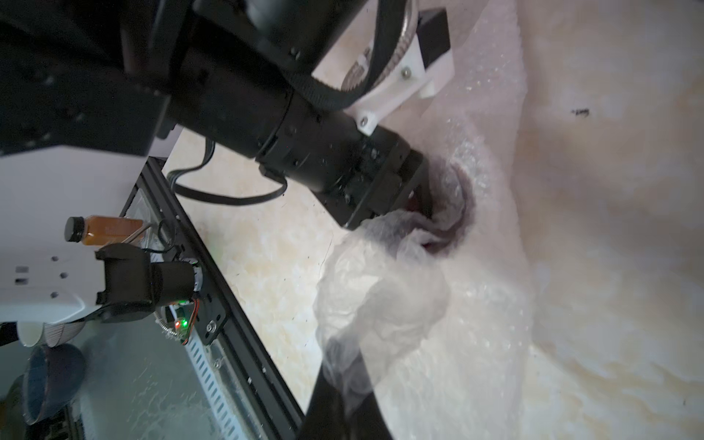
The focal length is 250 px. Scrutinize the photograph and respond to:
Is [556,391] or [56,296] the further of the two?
[56,296]

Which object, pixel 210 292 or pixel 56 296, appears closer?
pixel 56 296

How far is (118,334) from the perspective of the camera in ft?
1.70

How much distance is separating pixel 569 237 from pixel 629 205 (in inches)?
1.75

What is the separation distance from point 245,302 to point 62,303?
0.610 feet

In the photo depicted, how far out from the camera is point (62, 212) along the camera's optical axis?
52.6 centimetres

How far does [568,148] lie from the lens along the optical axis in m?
0.22

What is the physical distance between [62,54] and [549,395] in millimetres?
338

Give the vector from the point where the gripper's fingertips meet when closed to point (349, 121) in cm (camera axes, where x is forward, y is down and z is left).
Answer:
(6.1, -10.5, -0.3)

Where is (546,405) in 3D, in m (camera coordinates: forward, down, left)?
(0.201, 0.147, -0.165)

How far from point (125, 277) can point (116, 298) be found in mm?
26

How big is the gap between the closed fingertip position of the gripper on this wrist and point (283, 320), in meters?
0.27

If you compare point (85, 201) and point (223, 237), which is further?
point (85, 201)

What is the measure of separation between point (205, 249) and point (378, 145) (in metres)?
0.40

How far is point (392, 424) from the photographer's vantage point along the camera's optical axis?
0.22m

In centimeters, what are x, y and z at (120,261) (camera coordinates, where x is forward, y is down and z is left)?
(30.9, 5.8, 28.0)

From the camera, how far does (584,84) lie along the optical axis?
0.710ft

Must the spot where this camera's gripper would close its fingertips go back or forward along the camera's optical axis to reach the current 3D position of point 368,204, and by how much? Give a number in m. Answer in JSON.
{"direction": "forward", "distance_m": 0.062}

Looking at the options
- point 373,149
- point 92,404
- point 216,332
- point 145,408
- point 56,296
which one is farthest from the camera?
point 92,404

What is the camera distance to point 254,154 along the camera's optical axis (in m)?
0.14

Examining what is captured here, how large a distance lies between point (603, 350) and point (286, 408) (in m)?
0.33

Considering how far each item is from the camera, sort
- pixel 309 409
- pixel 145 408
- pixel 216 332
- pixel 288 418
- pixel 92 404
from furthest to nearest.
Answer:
pixel 92 404 > pixel 145 408 > pixel 216 332 > pixel 288 418 > pixel 309 409

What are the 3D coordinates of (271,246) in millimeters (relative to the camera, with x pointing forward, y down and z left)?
(359, 45, 105)

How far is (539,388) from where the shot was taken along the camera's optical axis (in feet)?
0.67

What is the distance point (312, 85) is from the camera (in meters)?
0.12

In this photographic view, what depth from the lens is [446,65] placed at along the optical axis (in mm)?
175

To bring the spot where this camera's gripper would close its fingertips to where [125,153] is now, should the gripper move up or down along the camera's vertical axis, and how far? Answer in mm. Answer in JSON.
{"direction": "up", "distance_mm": 73}
